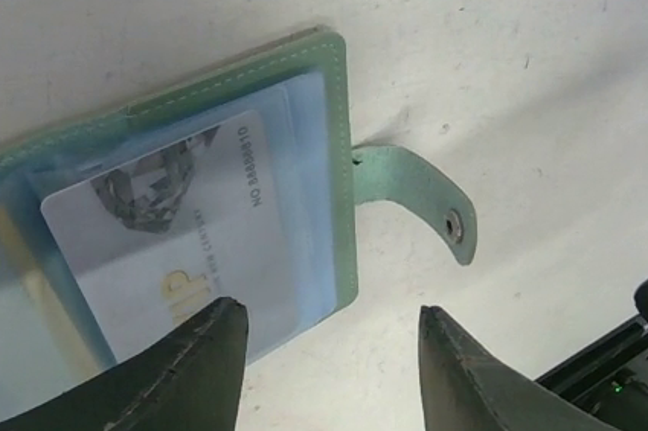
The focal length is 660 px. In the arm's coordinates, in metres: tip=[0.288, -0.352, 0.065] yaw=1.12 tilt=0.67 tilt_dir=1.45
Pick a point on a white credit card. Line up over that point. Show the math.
White credit card: at (168, 226)
Going straight down, the gripper lands at: (229, 214)
Gap right in the image: about -0.016 m
Gap up in the image: about 0.003 m
Image right, in the arm's axes = (cos(yaw), sin(yaw)) = (cos(1.12), sin(1.12)) = (0.436, 0.900)
Image up, in the arm's axes = (-sin(yaw), cos(yaw)) = (-0.900, 0.436)
Move = gap right * image right + gap up * image up = -0.016 * (0.436, 0.900) + 0.003 * (-0.900, 0.436) = (-0.010, -0.013) m
New position = tip + move = (0.288, -0.352) + (-0.010, -0.013) = (0.278, -0.365) m
Distance to move = sqrt((-0.010)^2 + (-0.013)^2) = 0.016 m
Lined up before moving (within 0.02 m)? 0.016 < 0.02, so yes
